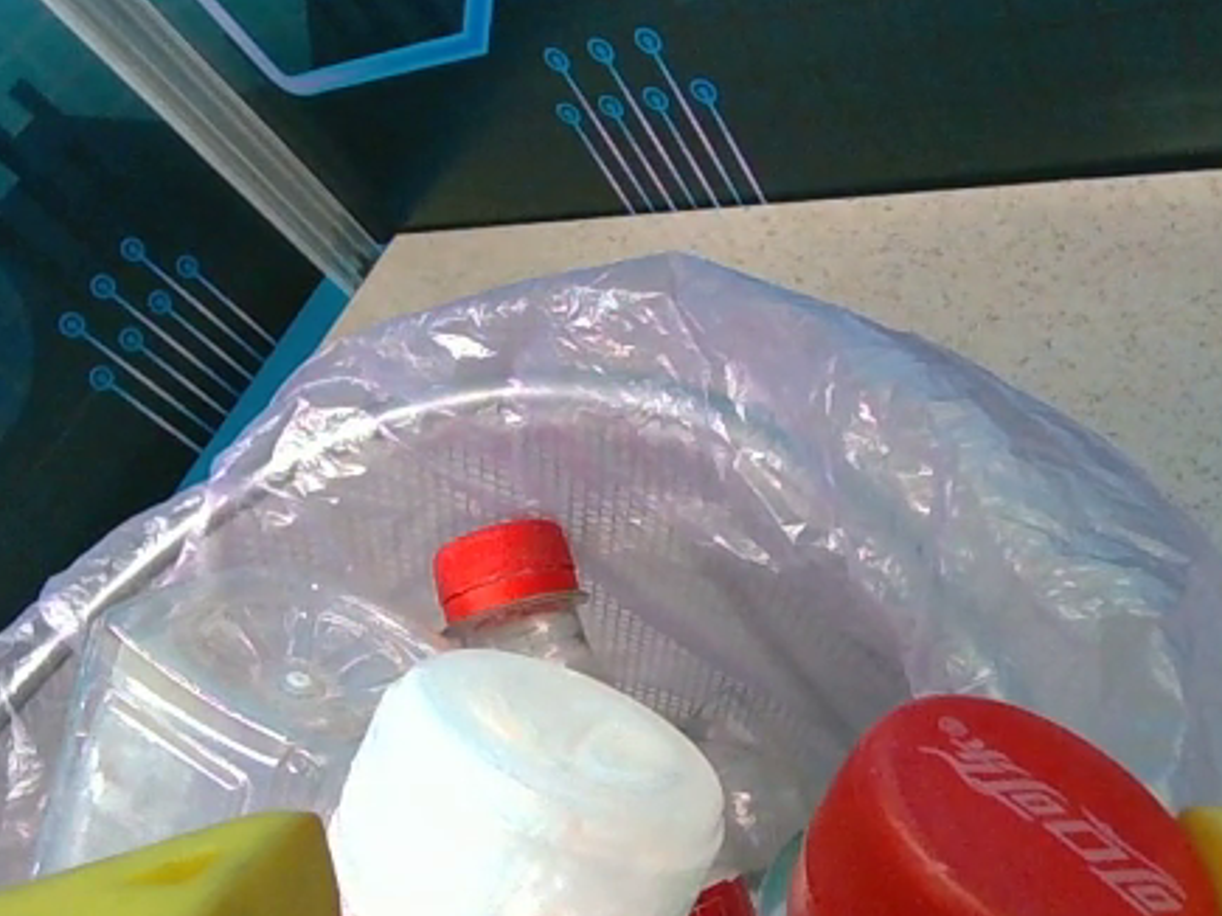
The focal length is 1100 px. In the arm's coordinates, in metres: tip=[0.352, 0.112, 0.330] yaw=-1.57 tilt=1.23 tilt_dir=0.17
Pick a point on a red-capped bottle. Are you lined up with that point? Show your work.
Red-capped bottle: pixel (1007, 894)
Spot straight below the gripper: (755, 874)
Error right in the picture ≈ 0.022 m
Error up in the picture ≈ -0.008 m
Picture right, in the arm's axes = (cos(yaw), sin(yaw)) = (cos(-1.57), sin(-1.57)) = (0.001, -1.000)
Picture up, in the arm's axes = (-sin(yaw), cos(yaw)) = (1.000, 0.001)
Move = error right · picture right + error up · picture up = 0.022 · (0.001, -1.000) + (-0.008) · (1.000, 0.001) = (-0.008, -0.022) m
New position = tip + move = (0.352, 0.112) + (-0.008, -0.022) = (0.344, 0.090) m
Distance to move = √((-0.008)² + (-0.022)²) = 0.023 m
Lined up (within 0.02 m)? 0.023 ≥ 0.02, so no
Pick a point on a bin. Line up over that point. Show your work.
Bin: pixel (757, 406)
Spot straight below the gripper: (755, 874)
Error right in the picture ≈ -0.009 m
Error up in the picture ≈ 0.082 m
Picture right, in the arm's axes = (cos(yaw), sin(yaw)) = (cos(-1.57), sin(-1.57)) = (0.001, -1.000)
Picture up, in the arm's axes = (-sin(yaw), cos(yaw)) = (1.000, 0.001)
Move = error right · picture right + error up · picture up = -0.009 · (0.001, -1.000) + 0.082 · (1.000, 0.001) = (0.082, 0.009) m
New position = tip + move = (0.352, 0.112) + (0.082, 0.009) = (0.434, 0.121) m
Distance to move = √(0.082² + 0.009²) = 0.082 m
Lined up already (within 0.02 m)? 0.082 ≥ 0.02, so no
